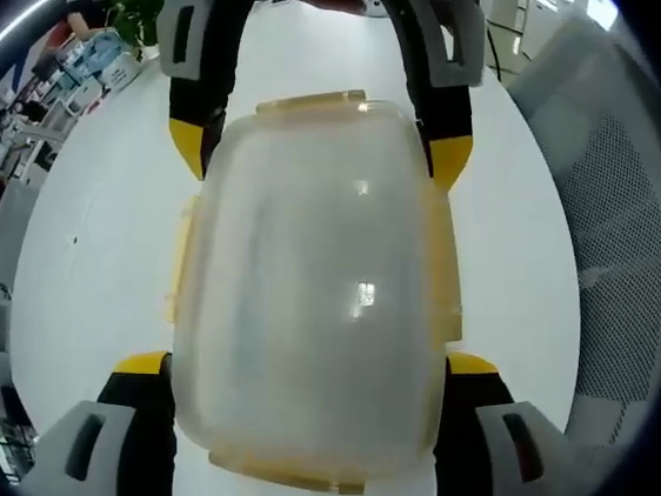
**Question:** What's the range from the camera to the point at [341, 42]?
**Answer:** ~26.3 cm.

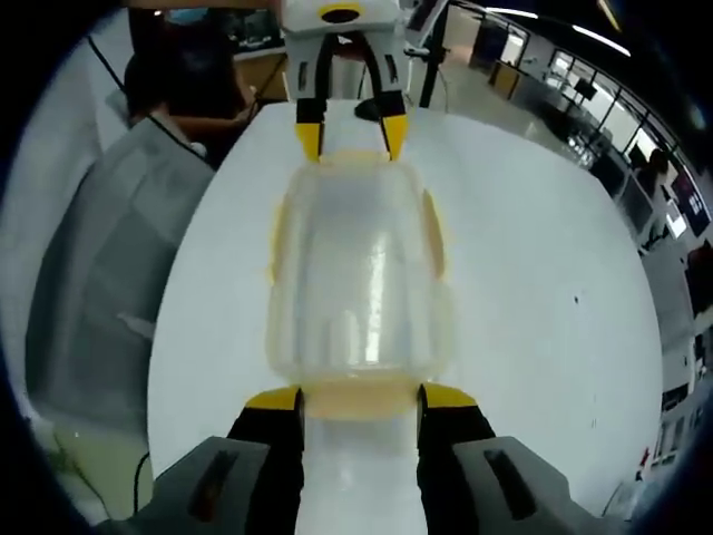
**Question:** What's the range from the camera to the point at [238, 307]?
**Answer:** ~22.6 cm.

